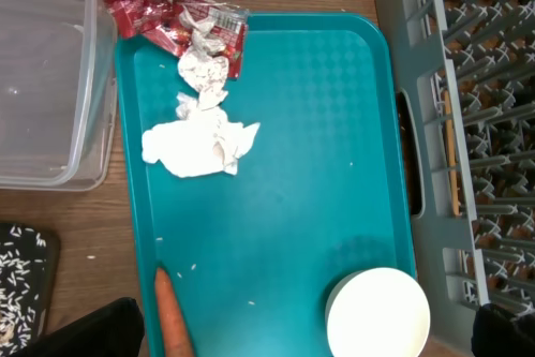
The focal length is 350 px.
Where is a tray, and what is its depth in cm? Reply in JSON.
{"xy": [278, 228], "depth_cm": 39.2}
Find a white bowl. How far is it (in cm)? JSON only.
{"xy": [377, 306], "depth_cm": 37.1}
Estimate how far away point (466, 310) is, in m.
0.363
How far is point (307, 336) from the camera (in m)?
0.397
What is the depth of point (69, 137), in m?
0.345
